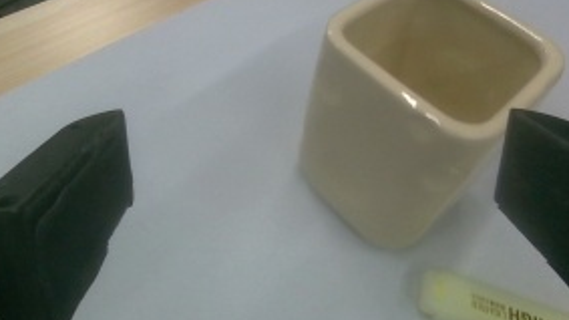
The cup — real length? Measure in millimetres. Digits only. 125
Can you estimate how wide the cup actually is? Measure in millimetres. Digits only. 77
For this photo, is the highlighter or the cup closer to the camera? cup
